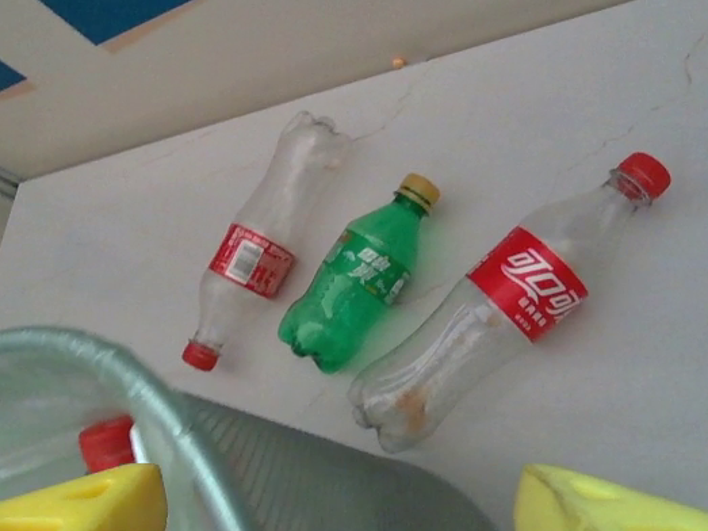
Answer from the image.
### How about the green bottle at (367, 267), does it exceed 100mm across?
No.

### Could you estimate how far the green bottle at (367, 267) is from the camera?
~38cm.

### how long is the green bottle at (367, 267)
~16cm.

